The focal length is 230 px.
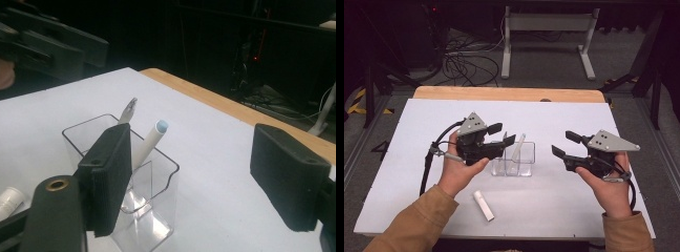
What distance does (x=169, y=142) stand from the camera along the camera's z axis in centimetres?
40.4

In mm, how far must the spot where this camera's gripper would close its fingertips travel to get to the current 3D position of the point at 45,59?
115

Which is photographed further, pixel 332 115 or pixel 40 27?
pixel 332 115

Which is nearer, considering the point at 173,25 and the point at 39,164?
the point at 39,164

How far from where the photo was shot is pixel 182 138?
0.41 metres

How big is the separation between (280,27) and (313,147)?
0.83 meters

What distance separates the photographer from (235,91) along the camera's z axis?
199.0 centimetres

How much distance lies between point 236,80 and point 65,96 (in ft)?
5.60

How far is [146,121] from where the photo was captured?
1.501ft

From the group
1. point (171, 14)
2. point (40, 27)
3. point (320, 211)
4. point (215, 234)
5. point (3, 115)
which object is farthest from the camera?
point (171, 14)

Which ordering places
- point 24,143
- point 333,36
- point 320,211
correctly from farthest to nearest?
point 333,36, point 24,143, point 320,211

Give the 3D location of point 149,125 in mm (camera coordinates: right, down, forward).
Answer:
(-36, -1, 446)

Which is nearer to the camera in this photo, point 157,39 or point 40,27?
point 40,27

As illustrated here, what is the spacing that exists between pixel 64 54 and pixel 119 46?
3.785 feet

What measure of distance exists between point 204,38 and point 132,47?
20.42 inches

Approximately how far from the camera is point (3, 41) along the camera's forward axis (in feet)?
0.49

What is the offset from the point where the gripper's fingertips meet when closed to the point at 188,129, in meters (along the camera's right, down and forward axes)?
(0.031, 0.001, 0.327)

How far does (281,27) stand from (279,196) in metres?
1.18

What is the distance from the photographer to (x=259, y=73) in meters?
2.09

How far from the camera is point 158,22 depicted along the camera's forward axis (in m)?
1.38

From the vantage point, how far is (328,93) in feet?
5.18

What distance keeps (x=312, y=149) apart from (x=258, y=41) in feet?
6.07

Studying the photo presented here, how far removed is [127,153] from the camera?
0.09 m

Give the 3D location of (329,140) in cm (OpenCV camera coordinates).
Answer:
(110.8, 9.7, 156.2)

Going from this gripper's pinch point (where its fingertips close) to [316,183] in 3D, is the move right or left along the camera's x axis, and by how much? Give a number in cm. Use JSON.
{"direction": "right", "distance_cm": 3.5}

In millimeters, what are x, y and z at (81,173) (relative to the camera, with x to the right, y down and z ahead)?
(-26, 14, 68)

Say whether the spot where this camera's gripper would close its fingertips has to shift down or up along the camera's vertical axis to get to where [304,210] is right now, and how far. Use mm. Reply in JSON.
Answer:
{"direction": "down", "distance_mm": 19}
